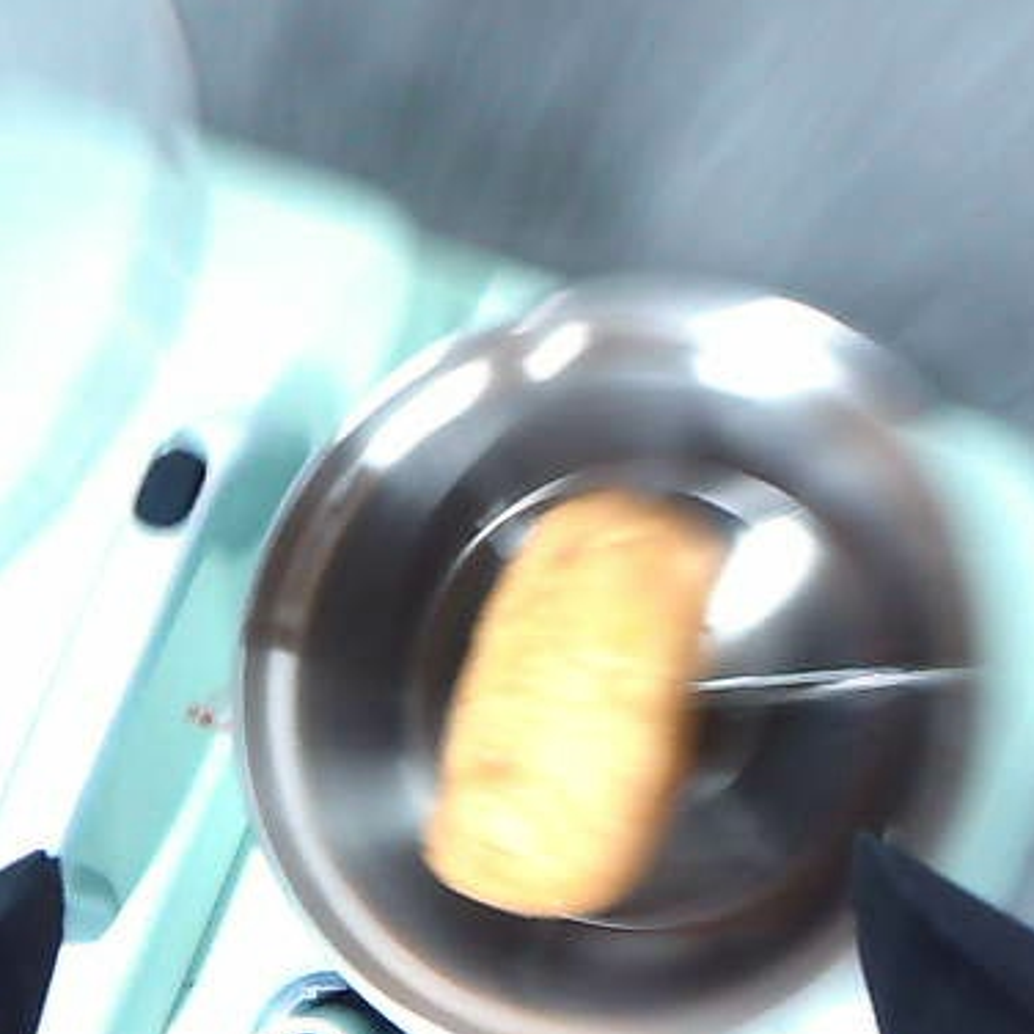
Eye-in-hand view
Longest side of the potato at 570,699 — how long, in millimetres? 90
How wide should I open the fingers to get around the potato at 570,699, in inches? 2.0
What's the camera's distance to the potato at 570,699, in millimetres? 254
